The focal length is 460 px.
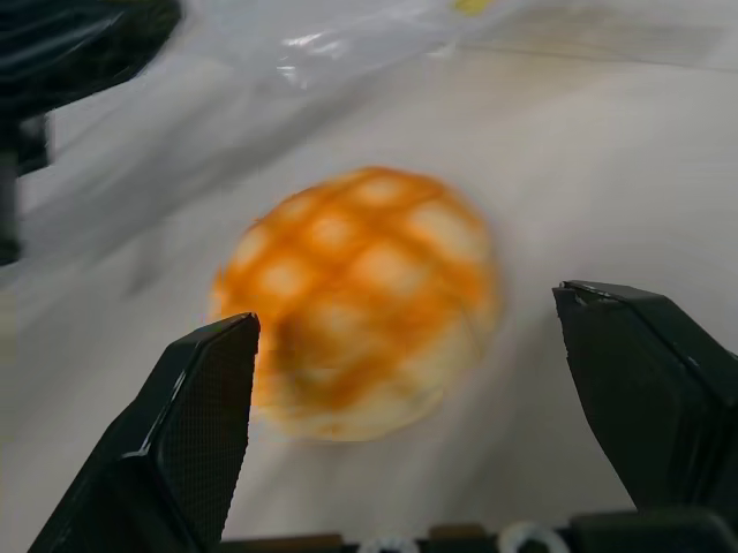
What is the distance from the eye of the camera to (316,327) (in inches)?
4.03

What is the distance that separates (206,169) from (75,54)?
0.116 m

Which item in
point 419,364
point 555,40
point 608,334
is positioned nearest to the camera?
point 608,334

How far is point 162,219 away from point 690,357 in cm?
21.2

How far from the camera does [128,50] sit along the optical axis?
0.119 metres

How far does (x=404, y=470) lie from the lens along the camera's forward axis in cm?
11.2

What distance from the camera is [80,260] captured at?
0.700ft

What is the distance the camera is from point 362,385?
10.4cm

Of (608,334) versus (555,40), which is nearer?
(608,334)

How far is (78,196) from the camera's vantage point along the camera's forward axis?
0.812ft

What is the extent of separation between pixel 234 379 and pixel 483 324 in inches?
2.47

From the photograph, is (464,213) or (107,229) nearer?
(464,213)

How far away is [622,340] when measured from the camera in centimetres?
7.4

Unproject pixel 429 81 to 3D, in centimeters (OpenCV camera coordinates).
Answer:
(3.2, -9.3, 21.5)

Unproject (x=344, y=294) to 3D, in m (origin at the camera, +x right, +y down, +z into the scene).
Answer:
(-0.004, 0.004, 0.109)

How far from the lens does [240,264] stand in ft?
0.381

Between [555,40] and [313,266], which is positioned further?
[555,40]

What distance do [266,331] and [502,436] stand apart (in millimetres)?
61

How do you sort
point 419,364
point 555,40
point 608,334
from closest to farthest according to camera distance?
1. point 608,334
2. point 419,364
3. point 555,40

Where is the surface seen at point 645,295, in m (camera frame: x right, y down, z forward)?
(0.048, 0.003, 0.076)

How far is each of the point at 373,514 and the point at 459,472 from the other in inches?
0.90

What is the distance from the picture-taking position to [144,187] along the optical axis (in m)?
0.237

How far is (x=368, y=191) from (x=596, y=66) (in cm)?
13.7
